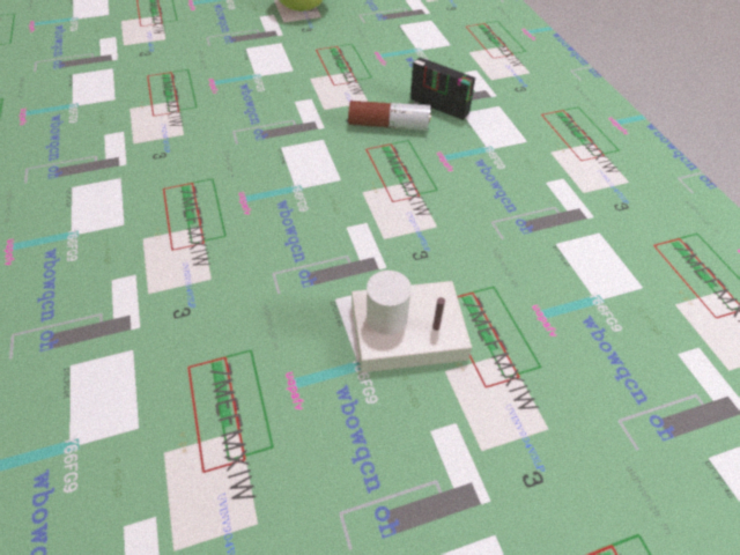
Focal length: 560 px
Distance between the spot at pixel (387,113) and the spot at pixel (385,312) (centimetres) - 22.4 cm
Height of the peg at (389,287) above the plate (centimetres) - 3.0 cm
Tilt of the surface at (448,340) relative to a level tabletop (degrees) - 0 degrees
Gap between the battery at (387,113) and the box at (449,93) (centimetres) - 1.8 cm
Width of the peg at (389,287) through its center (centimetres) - 2.6 cm
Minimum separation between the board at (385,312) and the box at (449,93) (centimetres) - 19.8 cm
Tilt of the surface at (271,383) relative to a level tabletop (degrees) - 0 degrees
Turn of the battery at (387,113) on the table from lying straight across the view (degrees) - 6 degrees
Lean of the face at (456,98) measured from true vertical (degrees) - 0 degrees
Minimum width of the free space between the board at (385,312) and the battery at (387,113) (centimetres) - 17.4 cm
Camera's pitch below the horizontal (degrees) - 51 degrees
